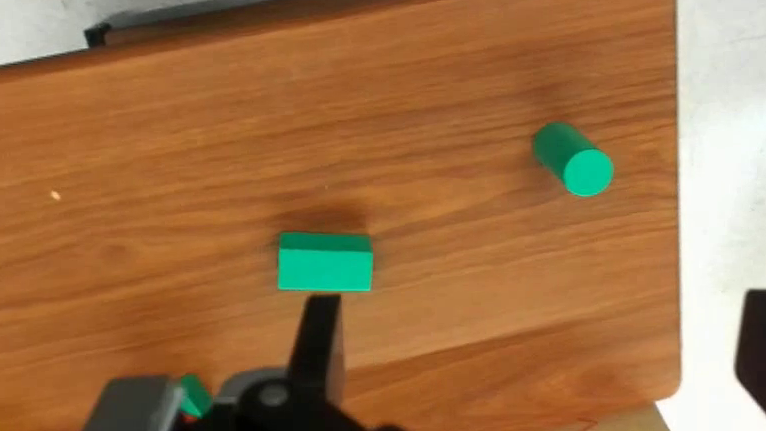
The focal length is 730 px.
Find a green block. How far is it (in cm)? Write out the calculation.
Location: (325, 261)
Opposite edges: (278, 261), (372, 264)
Apparent size = √((372 − 278)² + (264 − 261)²) = 94 px
Physical size ≈ 6.0 cm
Depth = focal length × physical size / apparent size = 730 × 6.0 / 94 = 46.6 cm
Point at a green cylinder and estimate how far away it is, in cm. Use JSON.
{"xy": [569, 156], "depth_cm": 43.7}
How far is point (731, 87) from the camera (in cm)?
136.5
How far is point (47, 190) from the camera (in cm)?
45.1
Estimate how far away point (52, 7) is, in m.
1.123
